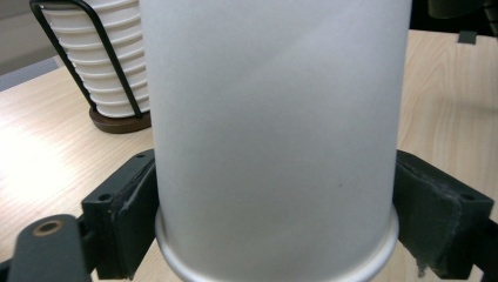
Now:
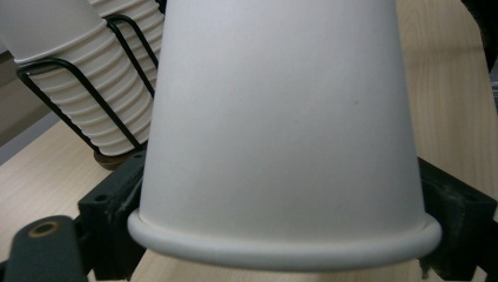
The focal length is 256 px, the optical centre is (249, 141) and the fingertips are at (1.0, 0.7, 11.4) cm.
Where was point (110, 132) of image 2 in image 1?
[114, 92]
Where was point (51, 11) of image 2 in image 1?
out of view
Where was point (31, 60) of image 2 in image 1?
out of view
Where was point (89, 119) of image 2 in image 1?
[95, 72]
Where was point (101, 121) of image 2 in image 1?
[107, 78]
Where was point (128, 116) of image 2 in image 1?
[137, 81]
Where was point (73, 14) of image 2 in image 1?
out of view
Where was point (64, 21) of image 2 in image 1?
out of view
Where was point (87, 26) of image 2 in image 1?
out of view
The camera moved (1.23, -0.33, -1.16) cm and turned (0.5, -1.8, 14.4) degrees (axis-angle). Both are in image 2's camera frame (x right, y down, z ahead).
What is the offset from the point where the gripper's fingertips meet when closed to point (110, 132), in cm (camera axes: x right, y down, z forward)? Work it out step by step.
Same point in image 1: (114, 92)
Lens distortion: small
Without the rotation = (114, 92) rotated by (-0.5, 1.8, -14.4) degrees = (117, 129)
Shift in x = 117 - 110 = 7 px, too small to triangulate
Depth: about 26.5 cm
Right of the camera = (x - centre x) * depth / focal length = (110 - 249) * 26.5 / 256 = -14.4 cm
Down from the camera = (y - centre y) * depth / focal length = (132 - 141) * 26.5 / 256 = -0.9 cm
From the fingertips = (right, down, depth) - fingertips = (-14.4, -0.9, 26.5) - (1.0, 0.7, 11.4) = (-15.4, -1.6, 15.1) cm
If I closed now, would that point be between the fingertips? no
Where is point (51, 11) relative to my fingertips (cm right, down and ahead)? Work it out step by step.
Same point in image 1: out of view, so can't triangulate
Depth: about 20.4 cm
Right of the camera: about -16.0 cm
Down from the camera: about -10.5 cm
From the fingertips = (right, down, depth) - fingertips = (-16.0, -10.5, 20.4) - (1.0, 0.7, 11.4) = (-17.0, -11.2, 9.0) cm
If I closed now, would that point be between the fingertips? no
